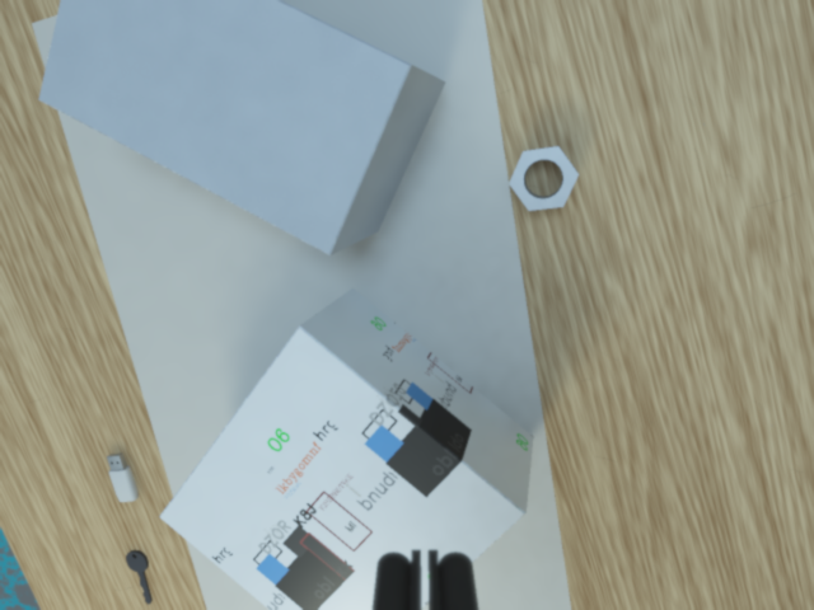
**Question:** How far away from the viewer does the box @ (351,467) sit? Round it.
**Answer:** 32 cm

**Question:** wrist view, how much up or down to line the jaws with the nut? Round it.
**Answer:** 6 cm up

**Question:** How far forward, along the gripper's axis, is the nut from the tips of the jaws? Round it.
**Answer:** 25 cm

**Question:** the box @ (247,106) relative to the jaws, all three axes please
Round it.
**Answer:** 8 cm left; 10 cm up; 21 cm forward

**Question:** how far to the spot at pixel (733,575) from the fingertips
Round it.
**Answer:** 37 cm

